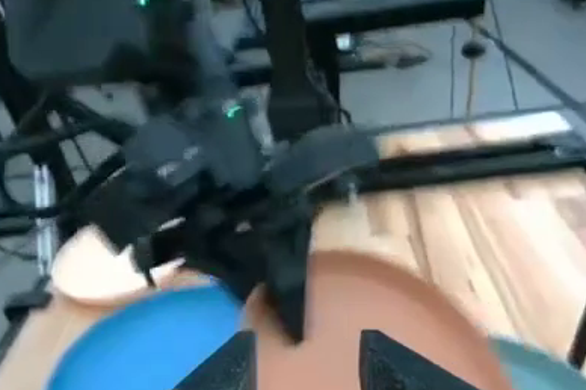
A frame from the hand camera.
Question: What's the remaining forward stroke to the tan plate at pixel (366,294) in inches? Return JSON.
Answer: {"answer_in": 8.0}

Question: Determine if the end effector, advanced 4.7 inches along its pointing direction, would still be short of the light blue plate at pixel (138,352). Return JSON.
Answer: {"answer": true}

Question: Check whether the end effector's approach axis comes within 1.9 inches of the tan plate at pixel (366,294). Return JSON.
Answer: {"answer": false}

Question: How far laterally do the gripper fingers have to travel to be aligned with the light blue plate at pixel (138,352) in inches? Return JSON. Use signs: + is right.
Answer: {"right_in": -4.7}

